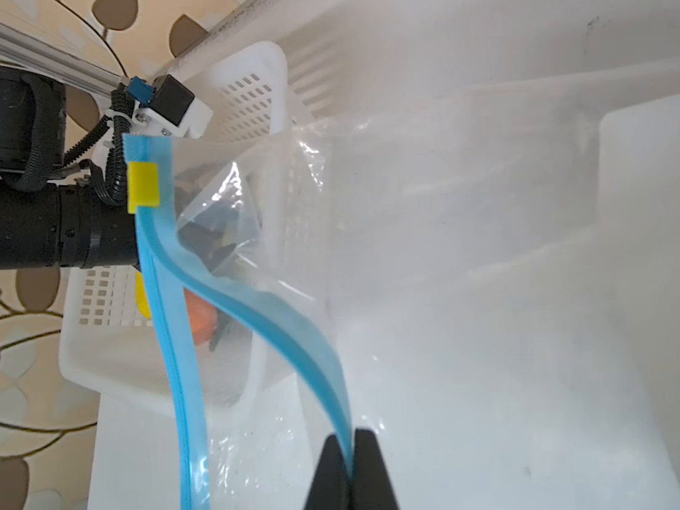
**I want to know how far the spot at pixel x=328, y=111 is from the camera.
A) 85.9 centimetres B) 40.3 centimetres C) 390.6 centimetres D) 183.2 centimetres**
B)

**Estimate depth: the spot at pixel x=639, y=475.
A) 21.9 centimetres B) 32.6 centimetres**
A)

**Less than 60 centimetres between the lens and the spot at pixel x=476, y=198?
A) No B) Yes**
B)

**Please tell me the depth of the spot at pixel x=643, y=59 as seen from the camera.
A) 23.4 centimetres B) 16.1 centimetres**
A)

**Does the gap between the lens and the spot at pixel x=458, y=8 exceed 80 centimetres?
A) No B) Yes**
A)

